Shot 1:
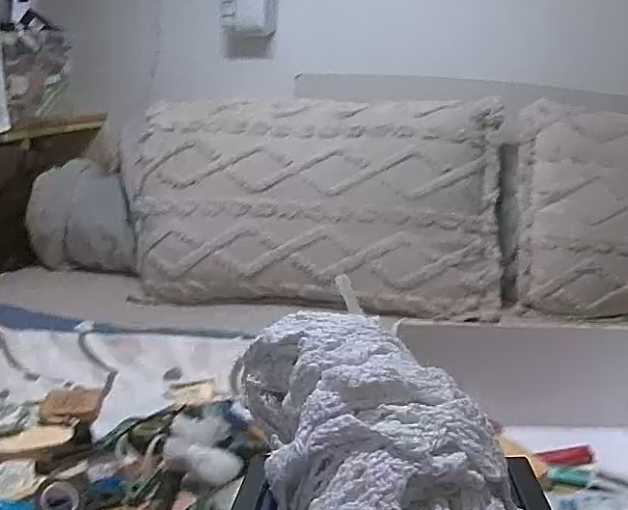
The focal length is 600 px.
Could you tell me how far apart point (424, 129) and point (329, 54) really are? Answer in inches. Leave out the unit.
20.6
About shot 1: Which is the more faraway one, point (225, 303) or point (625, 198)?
point (225, 303)
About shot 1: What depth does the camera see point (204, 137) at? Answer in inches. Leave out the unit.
42.1
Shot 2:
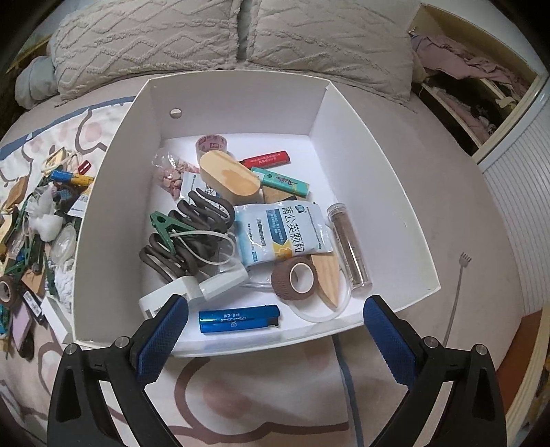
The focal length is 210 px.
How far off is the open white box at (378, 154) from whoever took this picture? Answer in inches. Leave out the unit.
7.4
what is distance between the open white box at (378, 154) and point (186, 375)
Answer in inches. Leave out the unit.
11.6
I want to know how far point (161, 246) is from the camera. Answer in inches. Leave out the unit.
6.7
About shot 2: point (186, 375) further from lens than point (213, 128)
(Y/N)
N
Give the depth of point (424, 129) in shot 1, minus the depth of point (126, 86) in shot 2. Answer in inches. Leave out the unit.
24.8
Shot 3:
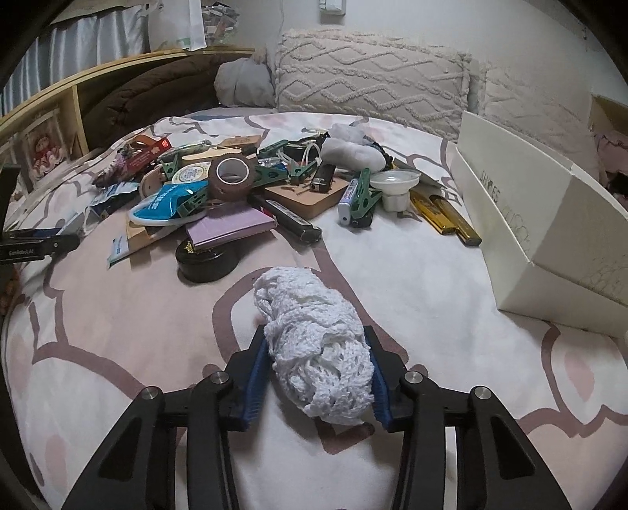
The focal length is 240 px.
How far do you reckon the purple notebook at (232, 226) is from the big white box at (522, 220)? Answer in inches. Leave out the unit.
8.7
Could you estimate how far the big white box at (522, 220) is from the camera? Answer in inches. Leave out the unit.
5.1
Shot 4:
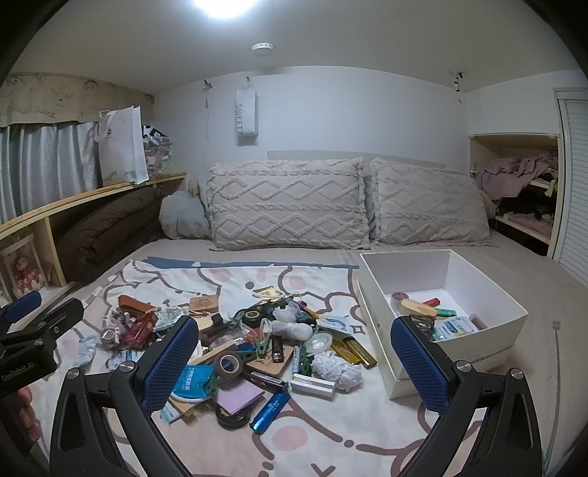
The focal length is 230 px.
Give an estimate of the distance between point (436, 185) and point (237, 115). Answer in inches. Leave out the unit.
43.6
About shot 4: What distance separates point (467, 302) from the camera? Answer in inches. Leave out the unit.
16.4
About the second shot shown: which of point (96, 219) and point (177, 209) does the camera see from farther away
point (177, 209)
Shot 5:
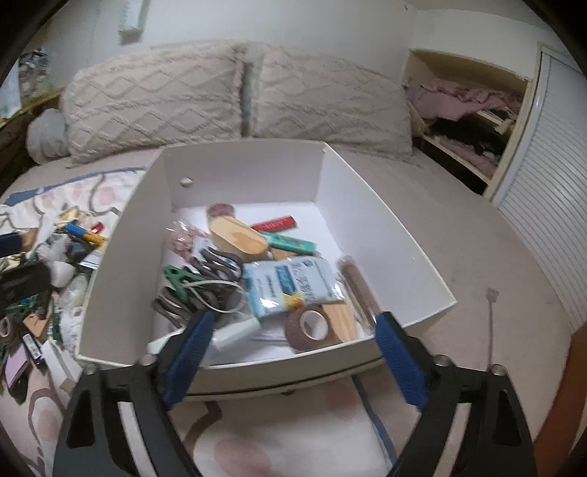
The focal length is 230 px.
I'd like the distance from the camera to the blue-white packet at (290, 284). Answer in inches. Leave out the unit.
9.2
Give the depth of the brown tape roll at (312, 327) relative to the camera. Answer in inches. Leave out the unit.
8.2
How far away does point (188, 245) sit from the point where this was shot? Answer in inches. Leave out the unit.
10.8
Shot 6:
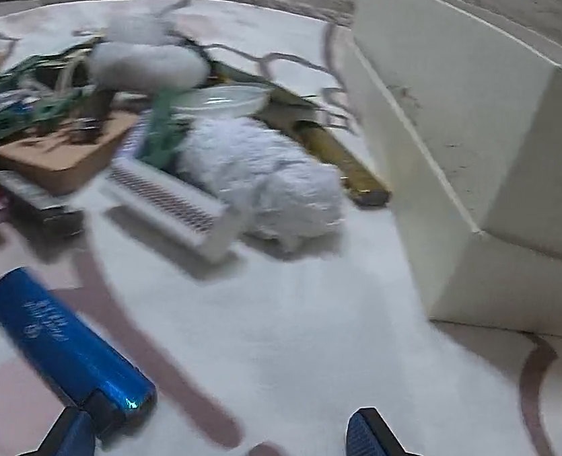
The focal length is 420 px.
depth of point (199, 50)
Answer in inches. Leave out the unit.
10.4
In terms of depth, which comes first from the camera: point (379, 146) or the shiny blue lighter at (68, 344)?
shiny blue lighter at (68, 344)
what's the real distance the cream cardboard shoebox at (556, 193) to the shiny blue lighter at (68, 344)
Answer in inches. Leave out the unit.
6.9
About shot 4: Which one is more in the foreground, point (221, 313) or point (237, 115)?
point (221, 313)
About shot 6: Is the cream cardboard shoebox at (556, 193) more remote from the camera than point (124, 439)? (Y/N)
Y
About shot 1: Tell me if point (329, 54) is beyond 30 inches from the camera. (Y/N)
Y
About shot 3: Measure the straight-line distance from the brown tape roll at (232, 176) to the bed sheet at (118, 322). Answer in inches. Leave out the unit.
5.9
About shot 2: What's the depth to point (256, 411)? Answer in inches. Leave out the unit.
6.1
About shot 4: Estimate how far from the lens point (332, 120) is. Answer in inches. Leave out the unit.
46.0
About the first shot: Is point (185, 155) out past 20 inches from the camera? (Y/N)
Y
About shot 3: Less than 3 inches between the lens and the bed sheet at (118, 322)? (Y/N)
N
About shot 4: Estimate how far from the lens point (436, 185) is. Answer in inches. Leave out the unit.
35.0
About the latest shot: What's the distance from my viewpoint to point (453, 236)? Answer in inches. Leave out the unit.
6.2
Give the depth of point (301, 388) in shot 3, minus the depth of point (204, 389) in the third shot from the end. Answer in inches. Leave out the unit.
-7.2
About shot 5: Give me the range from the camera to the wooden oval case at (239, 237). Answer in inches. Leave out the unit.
10.5
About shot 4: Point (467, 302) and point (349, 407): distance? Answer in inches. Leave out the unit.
14.9
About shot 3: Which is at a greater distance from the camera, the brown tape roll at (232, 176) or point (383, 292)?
brown tape roll at (232, 176)
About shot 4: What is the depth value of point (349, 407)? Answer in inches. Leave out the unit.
10.4
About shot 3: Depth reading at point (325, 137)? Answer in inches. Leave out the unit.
12.3
